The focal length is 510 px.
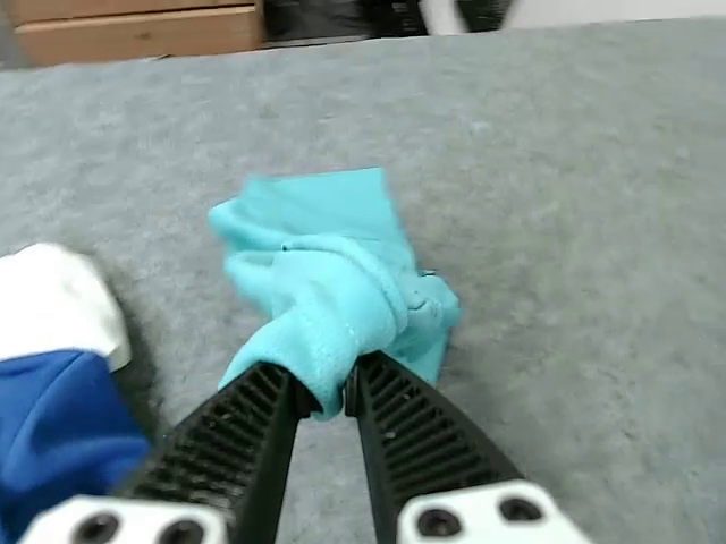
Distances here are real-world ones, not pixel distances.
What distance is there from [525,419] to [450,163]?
228 millimetres

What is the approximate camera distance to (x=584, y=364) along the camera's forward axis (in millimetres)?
389

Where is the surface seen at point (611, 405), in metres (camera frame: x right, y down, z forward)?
(0.191, 0.101, 0.376)

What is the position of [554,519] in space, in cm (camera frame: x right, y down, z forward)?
(2.8, 3.5, 7.1)

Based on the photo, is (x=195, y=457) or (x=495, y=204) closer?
(x=195, y=457)

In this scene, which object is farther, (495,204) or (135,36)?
(135,36)

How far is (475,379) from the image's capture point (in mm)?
382

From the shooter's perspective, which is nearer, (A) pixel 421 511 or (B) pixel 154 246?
(A) pixel 421 511

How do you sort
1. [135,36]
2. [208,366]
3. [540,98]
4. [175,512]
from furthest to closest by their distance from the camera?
[135,36], [540,98], [208,366], [175,512]

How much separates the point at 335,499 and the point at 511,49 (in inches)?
17.97

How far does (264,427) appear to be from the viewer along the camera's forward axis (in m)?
0.100

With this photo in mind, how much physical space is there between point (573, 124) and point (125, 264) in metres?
0.423

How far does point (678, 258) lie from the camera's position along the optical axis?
16.93 inches

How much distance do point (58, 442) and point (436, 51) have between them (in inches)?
18.60

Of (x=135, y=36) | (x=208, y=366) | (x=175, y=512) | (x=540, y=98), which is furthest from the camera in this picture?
(x=135, y=36)

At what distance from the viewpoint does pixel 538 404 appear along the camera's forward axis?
0.375m

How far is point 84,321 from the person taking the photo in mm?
358

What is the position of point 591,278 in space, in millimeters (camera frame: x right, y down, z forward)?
(197, 10, 420)

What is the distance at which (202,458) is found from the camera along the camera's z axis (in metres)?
0.090

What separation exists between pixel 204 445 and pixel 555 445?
333 mm

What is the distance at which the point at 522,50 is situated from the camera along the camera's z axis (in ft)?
1.742

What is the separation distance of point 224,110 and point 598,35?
0.395 m

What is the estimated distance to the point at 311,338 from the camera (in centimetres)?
12.5
